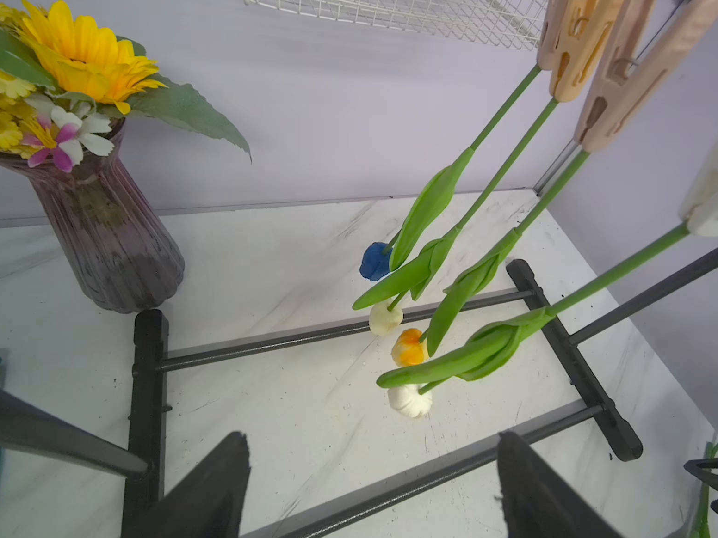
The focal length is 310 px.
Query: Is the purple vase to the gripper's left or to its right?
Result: Left
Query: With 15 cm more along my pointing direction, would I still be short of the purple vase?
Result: Yep
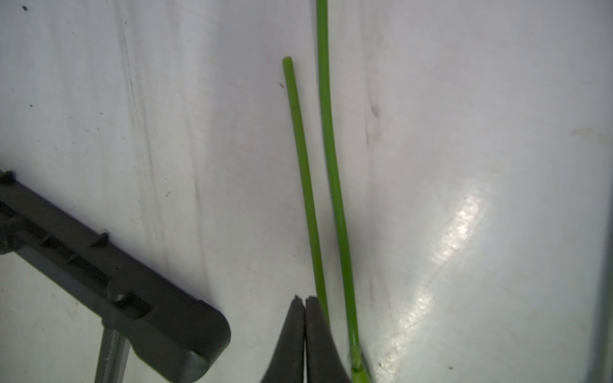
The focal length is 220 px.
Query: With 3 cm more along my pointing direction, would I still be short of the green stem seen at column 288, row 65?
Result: Yep
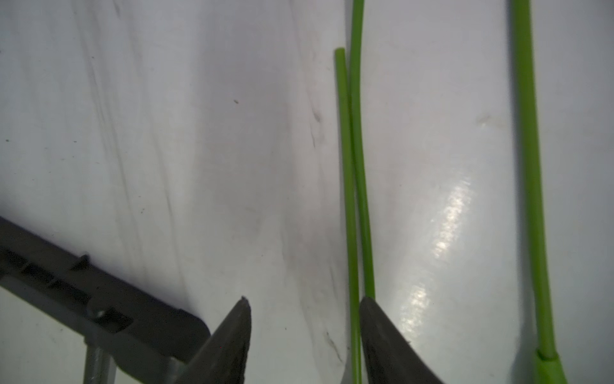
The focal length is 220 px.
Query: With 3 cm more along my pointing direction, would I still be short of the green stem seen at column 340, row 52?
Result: Yep
